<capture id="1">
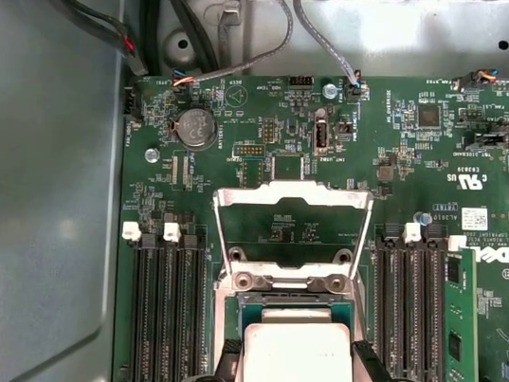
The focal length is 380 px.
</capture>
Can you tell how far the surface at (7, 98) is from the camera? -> Roughly 12.4 centimeters.
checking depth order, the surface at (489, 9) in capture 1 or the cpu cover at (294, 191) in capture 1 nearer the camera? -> The cpu cover at (294, 191) in capture 1 is the nearer one.
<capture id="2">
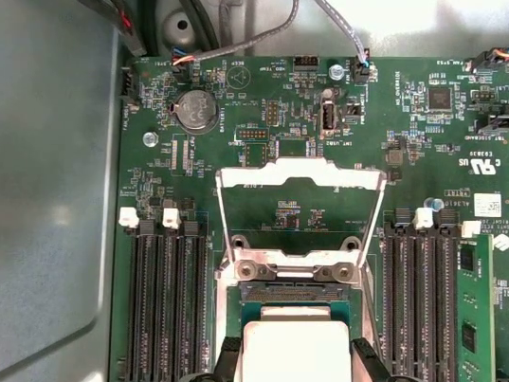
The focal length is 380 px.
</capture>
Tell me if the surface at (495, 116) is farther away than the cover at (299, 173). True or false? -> true
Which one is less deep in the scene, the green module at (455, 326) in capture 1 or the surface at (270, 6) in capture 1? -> The green module at (455, 326) in capture 1 is nearer.
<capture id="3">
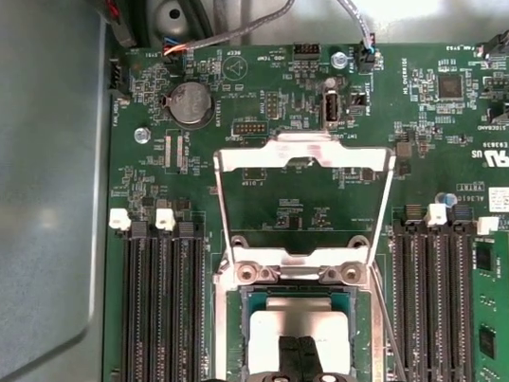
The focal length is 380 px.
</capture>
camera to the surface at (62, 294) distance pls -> It's roughly 15.0 centimeters from the lens.
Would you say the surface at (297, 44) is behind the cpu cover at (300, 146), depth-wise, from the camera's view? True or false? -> true
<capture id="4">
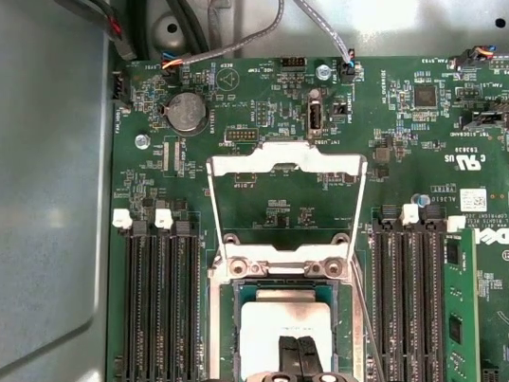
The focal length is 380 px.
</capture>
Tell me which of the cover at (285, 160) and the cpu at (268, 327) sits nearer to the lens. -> That's the cover.
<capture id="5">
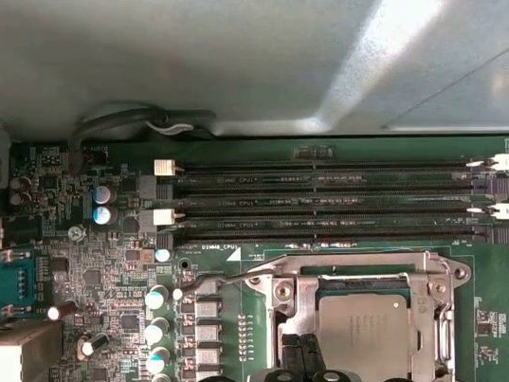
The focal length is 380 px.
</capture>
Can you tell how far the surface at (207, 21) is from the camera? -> 7.1 centimeters, roughly.
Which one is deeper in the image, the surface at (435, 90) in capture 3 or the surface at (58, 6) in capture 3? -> The surface at (435, 90) in capture 3, by depth.
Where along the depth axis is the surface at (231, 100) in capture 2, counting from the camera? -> Roughly 19.4 centimeters from the viewpoint.
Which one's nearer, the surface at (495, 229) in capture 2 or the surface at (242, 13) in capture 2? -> The closer one is the surface at (495, 229) in capture 2.
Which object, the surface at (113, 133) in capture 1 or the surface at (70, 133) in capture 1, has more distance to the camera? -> The farther one is the surface at (113, 133) in capture 1.
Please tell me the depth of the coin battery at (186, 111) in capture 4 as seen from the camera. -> 19.2 centimeters or so.
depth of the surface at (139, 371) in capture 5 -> It's about 17.3 centimeters away.
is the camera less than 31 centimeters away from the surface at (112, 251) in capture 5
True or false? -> true
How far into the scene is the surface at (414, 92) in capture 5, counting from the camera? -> Estimated at 10.5 centimeters.
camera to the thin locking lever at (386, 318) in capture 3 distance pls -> It's roughly 16.2 centimeters from the lens.
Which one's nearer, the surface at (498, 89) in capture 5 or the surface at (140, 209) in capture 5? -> The closer one is the surface at (498, 89) in capture 5.
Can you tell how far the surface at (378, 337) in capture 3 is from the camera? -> It's about 16.5 centimeters away.
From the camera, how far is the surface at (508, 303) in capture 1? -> Roughly 18.2 centimeters from the viewpoint.
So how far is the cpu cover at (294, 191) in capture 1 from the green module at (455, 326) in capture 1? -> ~10.5 centimeters
